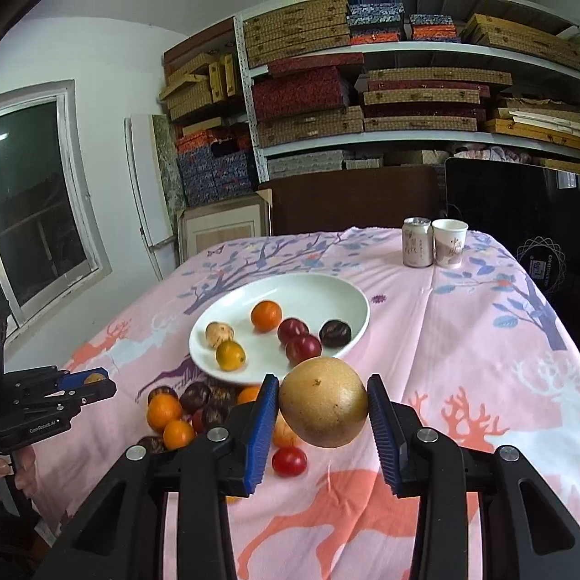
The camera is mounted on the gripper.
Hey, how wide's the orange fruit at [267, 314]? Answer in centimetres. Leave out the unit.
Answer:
4.6
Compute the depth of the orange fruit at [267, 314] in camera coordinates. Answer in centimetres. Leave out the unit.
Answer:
39.0
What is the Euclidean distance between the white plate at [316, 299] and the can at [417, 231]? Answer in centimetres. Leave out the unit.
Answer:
23.8
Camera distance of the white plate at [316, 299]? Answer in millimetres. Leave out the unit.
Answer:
457
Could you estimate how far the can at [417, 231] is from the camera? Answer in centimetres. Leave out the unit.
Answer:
50.3
